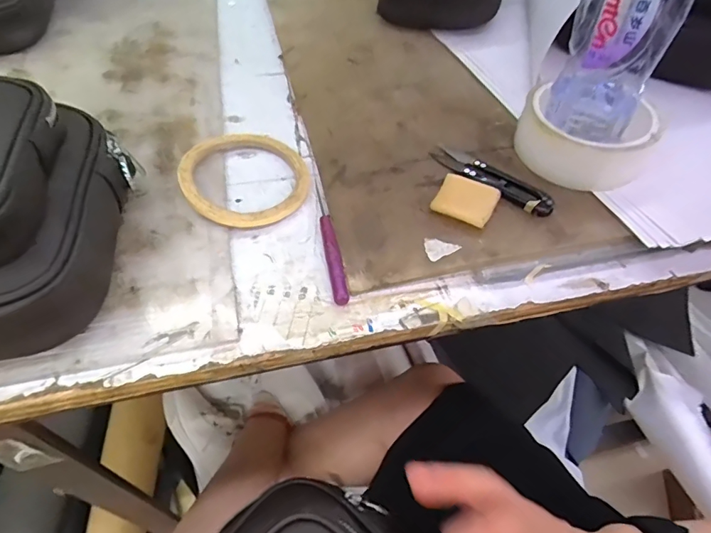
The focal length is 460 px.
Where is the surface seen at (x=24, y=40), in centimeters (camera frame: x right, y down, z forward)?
(-32.0, -21.8, 44.6)

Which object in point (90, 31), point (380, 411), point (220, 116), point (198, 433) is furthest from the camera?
point (198, 433)

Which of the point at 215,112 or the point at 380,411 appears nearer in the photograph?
the point at 215,112

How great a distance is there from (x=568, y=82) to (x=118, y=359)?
347 millimetres

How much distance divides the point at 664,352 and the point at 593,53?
811mm

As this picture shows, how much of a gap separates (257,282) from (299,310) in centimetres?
3.5

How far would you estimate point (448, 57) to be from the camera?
45.0cm

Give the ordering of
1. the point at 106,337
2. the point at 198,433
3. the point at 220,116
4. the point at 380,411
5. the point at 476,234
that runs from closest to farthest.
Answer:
1. the point at 106,337
2. the point at 476,234
3. the point at 220,116
4. the point at 380,411
5. the point at 198,433

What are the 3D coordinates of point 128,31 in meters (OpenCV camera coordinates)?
(-0.237, -0.245, 0.481)

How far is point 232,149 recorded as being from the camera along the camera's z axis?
37.5 cm

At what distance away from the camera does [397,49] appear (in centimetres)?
45.7

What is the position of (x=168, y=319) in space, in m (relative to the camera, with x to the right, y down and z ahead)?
(-0.109, 0.031, 0.269)

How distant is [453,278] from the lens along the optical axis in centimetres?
30.1

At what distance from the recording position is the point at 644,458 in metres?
1.008

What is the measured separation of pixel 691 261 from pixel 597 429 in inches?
26.14

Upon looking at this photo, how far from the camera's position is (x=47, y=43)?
460 millimetres

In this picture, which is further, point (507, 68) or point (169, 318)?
point (507, 68)

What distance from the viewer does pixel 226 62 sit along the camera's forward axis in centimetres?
46.9

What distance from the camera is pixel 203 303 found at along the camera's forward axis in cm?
27.7

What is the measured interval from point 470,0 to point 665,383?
2.478ft

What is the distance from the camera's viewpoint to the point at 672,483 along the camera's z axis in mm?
813

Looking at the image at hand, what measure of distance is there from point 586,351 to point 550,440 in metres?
0.171

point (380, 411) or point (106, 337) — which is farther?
point (380, 411)
